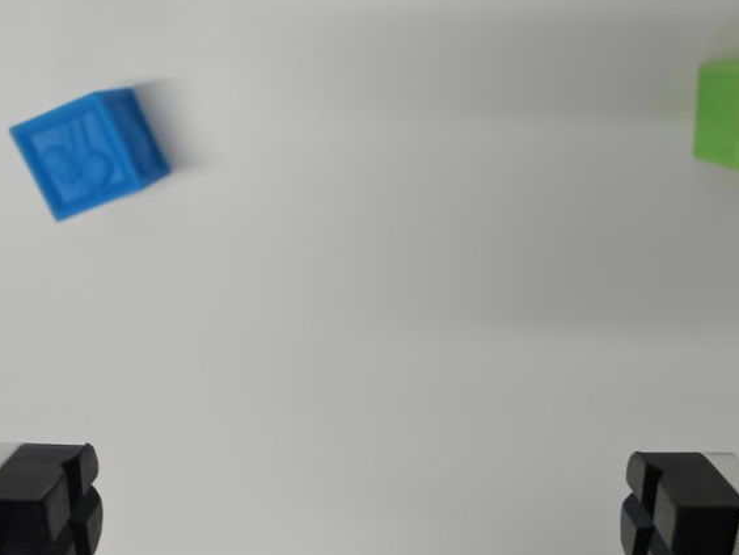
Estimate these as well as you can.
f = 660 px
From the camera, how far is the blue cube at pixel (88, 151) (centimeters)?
36.2 centimeters.
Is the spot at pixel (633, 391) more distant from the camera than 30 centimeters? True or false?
True.
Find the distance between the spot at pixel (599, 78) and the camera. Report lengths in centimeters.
39.0 centimeters.
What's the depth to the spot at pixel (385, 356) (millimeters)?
446 millimeters.
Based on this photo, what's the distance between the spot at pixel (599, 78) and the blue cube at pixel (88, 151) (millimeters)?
290 millimeters.
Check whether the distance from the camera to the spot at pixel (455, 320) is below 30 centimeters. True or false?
False.
